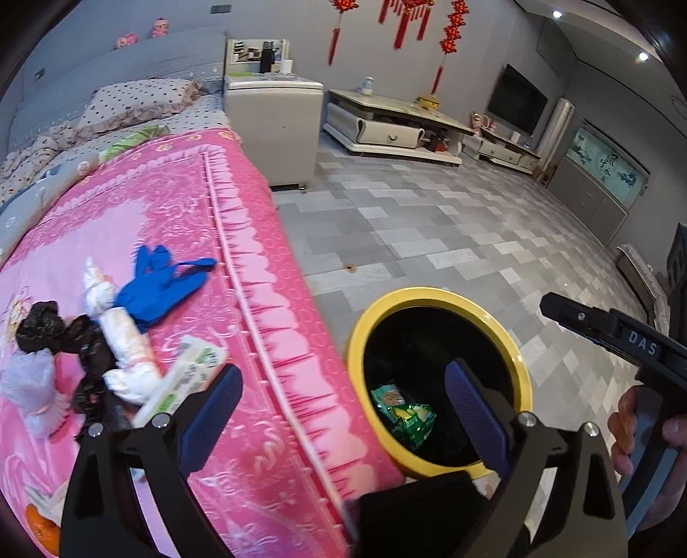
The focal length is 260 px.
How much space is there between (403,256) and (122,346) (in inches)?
44.74

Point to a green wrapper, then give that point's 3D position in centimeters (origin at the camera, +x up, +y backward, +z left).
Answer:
(404,414), at (-22.5, -44.3, -11.2)

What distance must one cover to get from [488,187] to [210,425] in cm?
283.7

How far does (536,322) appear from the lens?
107.9cm

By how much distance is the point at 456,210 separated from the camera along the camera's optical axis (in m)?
1.62

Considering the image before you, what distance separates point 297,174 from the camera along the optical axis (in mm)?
1300

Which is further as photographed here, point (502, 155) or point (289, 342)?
point (502, 155)

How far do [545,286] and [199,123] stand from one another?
6.626 feet

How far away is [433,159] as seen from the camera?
2.12m

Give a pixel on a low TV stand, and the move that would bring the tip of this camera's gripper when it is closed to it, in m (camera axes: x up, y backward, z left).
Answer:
(395, 124), offset (1.372, -1.632, -0.415)

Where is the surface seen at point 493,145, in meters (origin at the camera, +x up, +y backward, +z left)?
(1.991, -2.734, -2.036)

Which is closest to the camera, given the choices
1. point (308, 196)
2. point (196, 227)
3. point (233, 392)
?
point (233, 392)

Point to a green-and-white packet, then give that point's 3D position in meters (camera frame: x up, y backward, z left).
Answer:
(180, 377), at (-0.060, -0.153, 0.114)

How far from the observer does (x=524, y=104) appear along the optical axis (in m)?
2.54

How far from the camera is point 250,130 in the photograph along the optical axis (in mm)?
991

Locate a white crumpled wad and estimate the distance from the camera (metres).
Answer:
(123, 339), 0.151 metres

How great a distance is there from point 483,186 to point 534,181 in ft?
8.40

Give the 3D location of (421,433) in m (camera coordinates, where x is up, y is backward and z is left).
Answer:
(-0.260, -0.424, -0.143)

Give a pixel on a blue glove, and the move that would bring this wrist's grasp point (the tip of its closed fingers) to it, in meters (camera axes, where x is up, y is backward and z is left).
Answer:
(159,287), offset (0.040, -0.076, 0.174)

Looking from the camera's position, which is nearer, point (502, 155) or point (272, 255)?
point (272, 255)

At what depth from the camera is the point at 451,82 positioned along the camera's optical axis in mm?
2120

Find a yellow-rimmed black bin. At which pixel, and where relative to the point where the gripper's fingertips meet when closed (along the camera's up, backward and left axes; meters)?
(434, 296), offset (0.030, -0.250, -0.137)

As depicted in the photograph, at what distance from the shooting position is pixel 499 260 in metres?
1.34
